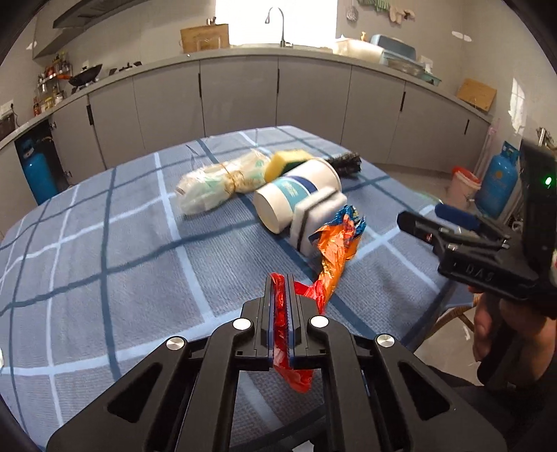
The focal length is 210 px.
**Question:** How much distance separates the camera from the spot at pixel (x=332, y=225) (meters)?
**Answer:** 0.183

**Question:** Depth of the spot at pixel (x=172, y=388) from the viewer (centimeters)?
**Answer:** 4.5

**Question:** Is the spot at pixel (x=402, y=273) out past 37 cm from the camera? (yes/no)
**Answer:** No.

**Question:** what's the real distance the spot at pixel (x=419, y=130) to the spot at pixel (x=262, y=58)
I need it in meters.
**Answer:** 1.182

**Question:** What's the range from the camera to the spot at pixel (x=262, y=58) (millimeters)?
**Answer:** 878

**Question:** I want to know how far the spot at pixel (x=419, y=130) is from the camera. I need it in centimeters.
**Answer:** 119.9

